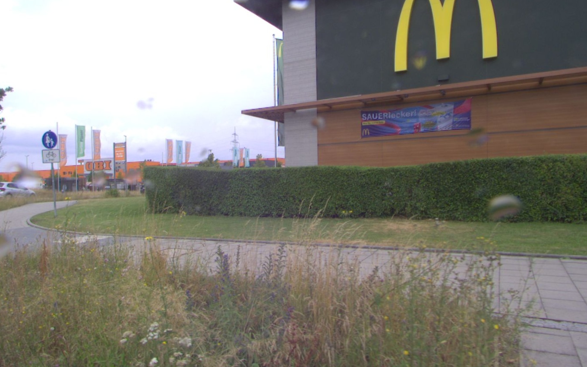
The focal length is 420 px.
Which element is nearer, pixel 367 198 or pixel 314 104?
pixel 367 198

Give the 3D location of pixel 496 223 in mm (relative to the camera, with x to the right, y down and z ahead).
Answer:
(4457, 848, 9942)

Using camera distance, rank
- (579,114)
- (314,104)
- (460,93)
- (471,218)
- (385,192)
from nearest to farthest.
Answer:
(471,218)
(385,192)
(579,114)
(460,93)
(314,104)

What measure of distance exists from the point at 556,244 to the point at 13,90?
24105 millimetres

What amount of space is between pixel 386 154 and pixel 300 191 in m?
6.25

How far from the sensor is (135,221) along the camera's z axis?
40.6ft

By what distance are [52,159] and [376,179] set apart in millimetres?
10693

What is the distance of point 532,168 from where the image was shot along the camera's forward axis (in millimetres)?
9624

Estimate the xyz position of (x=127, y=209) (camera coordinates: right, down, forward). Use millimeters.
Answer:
(-7107, 1050, 17420)

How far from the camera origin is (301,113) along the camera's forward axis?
18680 mm

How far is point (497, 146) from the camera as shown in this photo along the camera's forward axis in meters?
15.4

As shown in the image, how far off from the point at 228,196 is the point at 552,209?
8374mm

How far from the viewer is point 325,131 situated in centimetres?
1820

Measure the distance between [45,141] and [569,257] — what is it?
1452 cm

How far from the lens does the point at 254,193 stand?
12768 mm

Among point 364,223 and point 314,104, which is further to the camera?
point 314,104

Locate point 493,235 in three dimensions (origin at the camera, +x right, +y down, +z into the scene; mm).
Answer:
(3737, 940, 8437)

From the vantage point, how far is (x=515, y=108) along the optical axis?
1524 centimetres

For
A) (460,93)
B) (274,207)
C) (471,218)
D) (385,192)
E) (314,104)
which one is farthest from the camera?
(314,104)

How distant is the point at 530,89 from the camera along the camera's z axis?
49.3 feet

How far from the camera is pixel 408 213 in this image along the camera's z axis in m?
10.9

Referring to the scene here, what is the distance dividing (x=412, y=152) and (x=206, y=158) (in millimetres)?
38743
